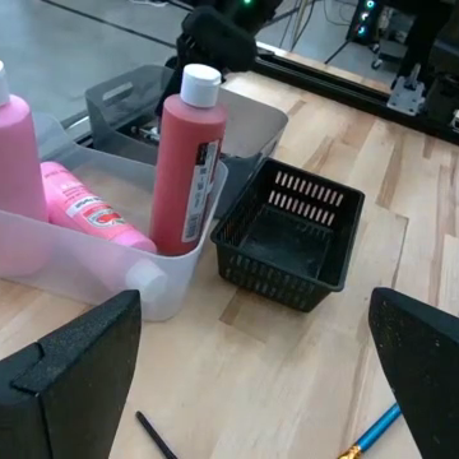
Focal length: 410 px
the pink bottle near <194, 115> axial distance ahead of gripper (cm): 21
distance from fingertips to the black basket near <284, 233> (cm): 34
Vertical TCP aim correction toward the pink bottle near <194, 115> (wrist cam): up
the pink bottle near <194, 115> lateral offset from jaws (cm): left: 3
